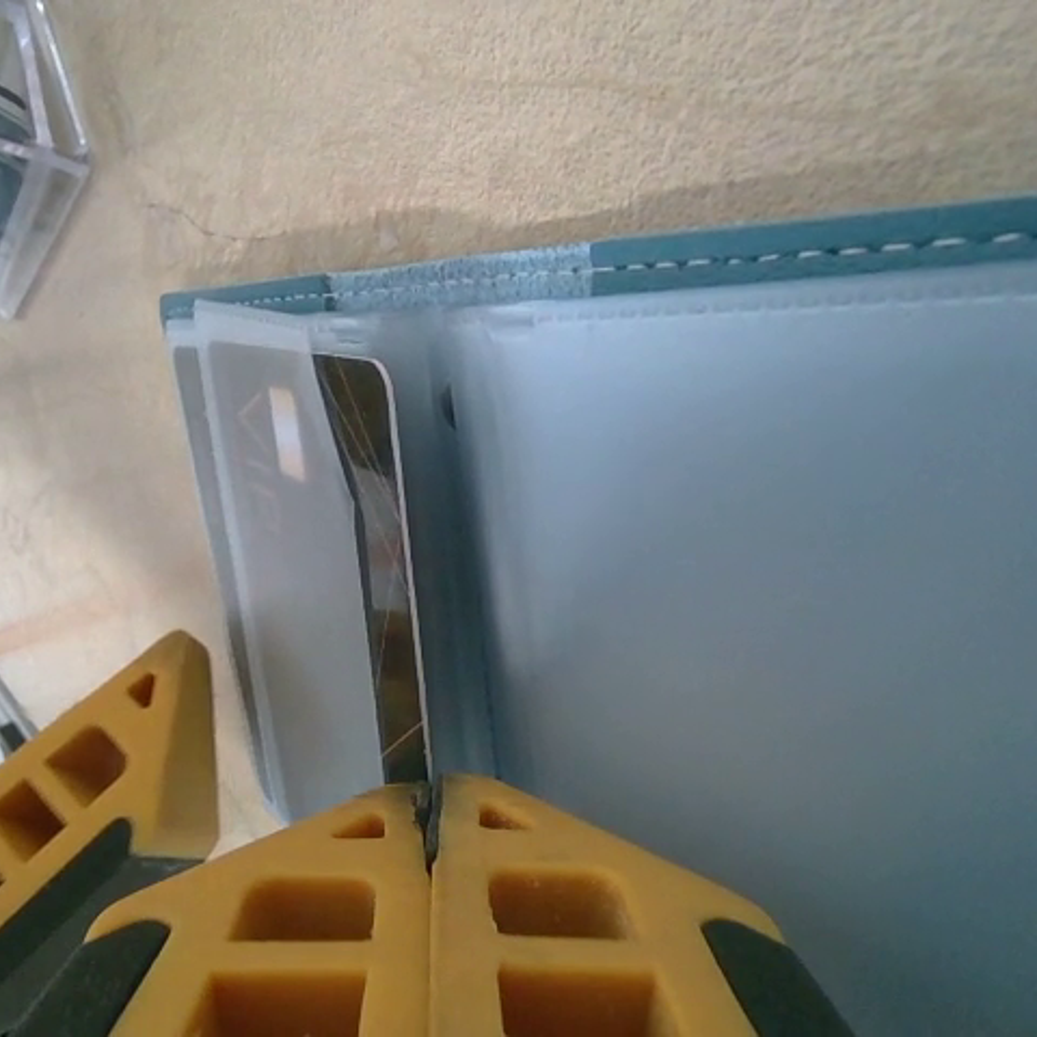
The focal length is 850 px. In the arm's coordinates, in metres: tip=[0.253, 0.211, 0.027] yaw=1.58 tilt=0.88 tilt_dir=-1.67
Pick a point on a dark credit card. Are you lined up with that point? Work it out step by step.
Dark credit card: pixel (394, 605)
Spot straight below the gripper: (546, 757)
Offset right in the image ≈ -0.021 m
Offset up in the image ≈ 0.014 m
Image right, in the arm's axes = (cos(yaw), sin(yaw)) = (cos(1.58), sin(1.58)) = (-0.009, 1.000)
Image up, in the arm's axes = (-sin(yaw), cos(yaw)) = (-1.000, -0.009)
Move = offset right × image right + offset up × image up = -0.021 × (-0.009, 1.000) + 0.014 × (-1.000, -0.009) = (-0.014, -0.021) m
Target = tip + move = (0.253, 0.211) + (-0.014, -0.021) = (0.239, 0.190) m
Length of the move = √((-0.014)² + (-0.021)²) = 0.025 m
Lined up (within 0.02 m)? 0.025 ≥ 0.02, so no
